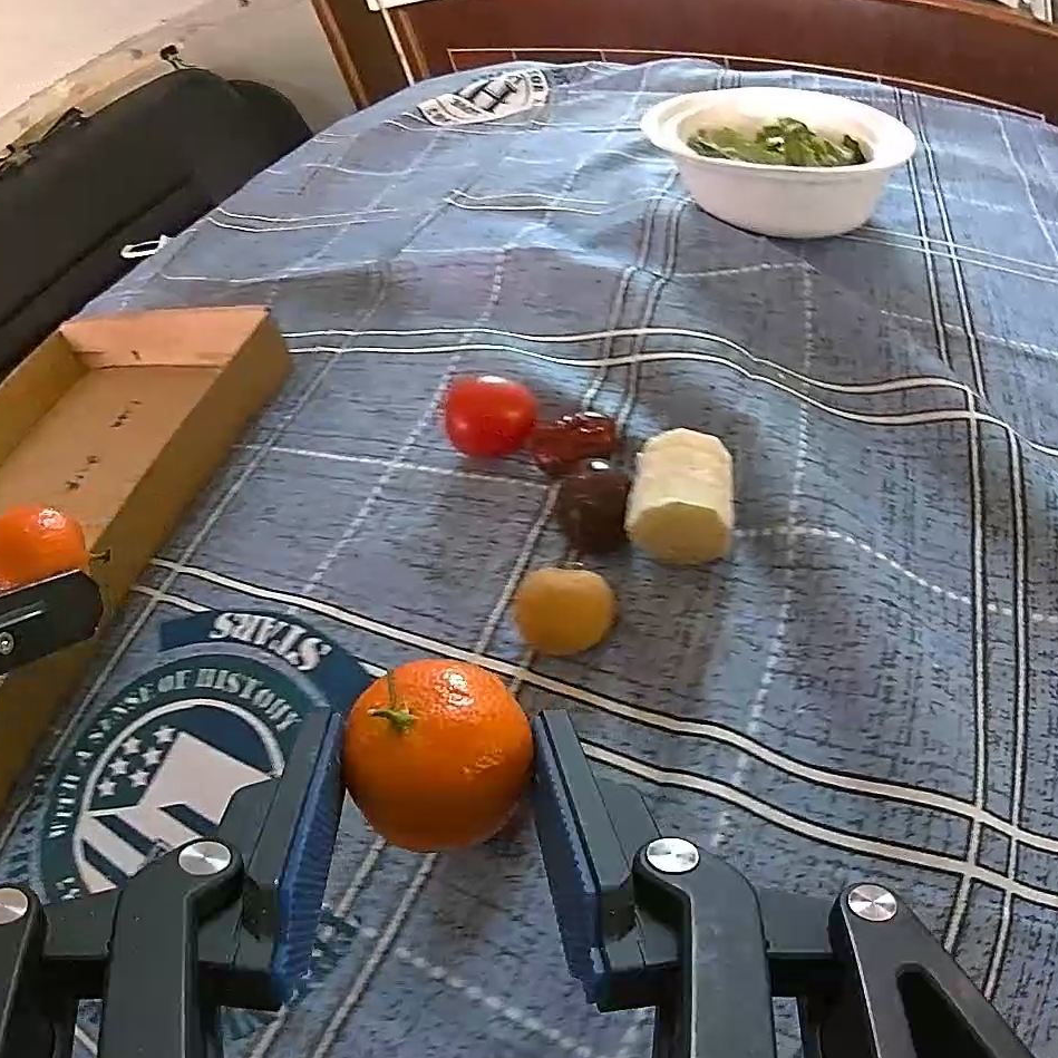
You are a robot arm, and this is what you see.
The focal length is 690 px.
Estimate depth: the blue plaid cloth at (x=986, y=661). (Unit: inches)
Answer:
5.8
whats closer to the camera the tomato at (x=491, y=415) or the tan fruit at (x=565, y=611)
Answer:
tan fruit
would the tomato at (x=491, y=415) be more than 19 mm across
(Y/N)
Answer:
Y.
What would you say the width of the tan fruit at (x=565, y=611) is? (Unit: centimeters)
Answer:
2.9
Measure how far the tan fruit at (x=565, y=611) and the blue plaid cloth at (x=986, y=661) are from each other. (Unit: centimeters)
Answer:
13.0
